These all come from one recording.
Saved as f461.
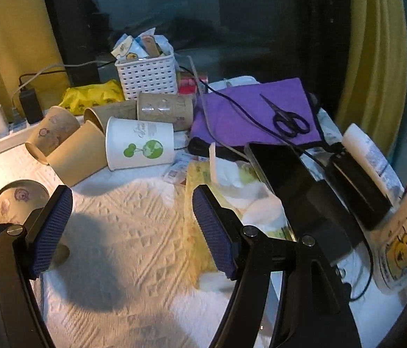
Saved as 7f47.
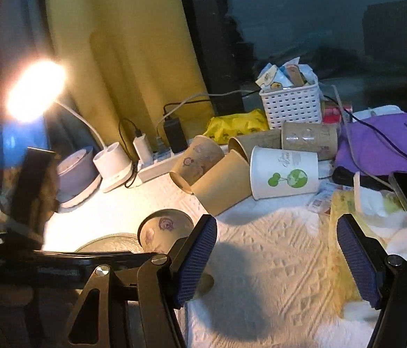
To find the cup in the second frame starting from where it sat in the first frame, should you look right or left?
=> Right
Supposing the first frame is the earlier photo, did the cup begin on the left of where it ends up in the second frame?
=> Yes
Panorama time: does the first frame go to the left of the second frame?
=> No
